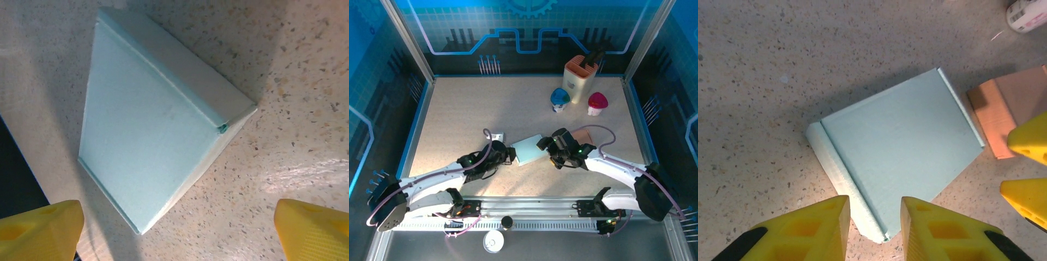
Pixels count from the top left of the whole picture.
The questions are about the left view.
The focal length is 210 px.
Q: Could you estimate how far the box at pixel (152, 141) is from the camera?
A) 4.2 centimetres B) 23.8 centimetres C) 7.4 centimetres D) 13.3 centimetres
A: D)
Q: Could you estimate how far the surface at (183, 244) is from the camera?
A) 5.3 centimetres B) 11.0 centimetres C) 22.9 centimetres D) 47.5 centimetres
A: C)
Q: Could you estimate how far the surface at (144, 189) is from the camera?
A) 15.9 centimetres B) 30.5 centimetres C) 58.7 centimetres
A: A)
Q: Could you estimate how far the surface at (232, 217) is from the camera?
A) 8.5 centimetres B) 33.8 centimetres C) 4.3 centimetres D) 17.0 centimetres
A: D)
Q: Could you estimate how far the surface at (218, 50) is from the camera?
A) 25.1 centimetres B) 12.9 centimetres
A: B)
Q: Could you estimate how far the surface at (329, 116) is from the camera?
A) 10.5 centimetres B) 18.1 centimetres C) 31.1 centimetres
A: A)
